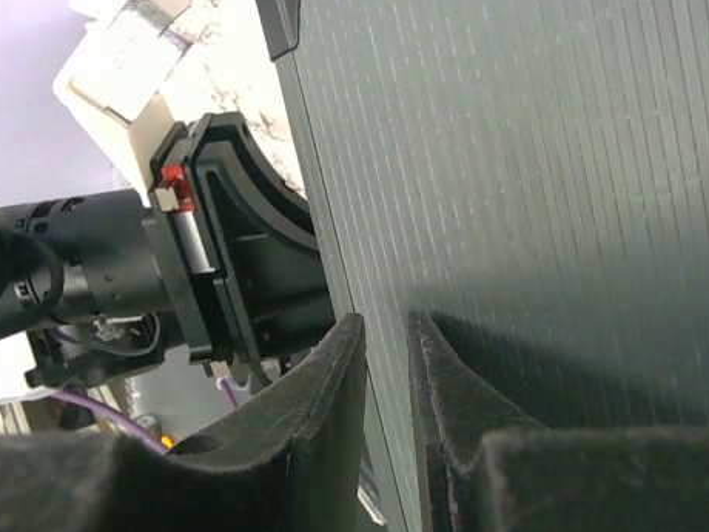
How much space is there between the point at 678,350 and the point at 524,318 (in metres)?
0.032

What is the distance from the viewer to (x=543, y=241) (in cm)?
10.3

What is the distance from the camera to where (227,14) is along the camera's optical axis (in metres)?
0.382

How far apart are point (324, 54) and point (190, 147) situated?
0.110 metres

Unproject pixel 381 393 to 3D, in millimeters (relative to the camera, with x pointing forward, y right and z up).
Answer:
(170, 8, -36)

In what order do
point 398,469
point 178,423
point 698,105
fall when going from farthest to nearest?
point 178,423, point 398,469, point 698,105

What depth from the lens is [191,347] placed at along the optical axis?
0.264 meters

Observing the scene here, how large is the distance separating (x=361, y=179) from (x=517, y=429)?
0.285 feet

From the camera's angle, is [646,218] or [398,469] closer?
[646,218]

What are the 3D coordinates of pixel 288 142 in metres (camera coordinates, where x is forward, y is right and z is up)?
(0.365, -0.039, 0.074)

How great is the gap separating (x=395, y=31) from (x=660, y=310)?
76 mm

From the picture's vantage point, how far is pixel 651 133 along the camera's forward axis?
7.9 cm

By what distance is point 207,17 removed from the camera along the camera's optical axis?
408mm

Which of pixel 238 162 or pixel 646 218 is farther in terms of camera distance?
pixel 238 162

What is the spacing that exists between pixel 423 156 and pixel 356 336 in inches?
1.58

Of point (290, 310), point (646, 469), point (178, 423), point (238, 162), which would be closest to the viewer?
point (646, 469)

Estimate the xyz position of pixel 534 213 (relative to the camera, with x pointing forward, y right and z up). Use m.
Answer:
(0.104, 0.032, 0.009)

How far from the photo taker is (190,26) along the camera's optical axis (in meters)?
0.211

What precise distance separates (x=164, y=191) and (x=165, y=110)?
4.6 cm

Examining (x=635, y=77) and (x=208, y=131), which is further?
(x=208, y=131)

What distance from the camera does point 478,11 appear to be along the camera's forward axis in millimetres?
102

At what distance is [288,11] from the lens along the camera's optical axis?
0.153 meters

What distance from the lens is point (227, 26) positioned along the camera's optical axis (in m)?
0.387
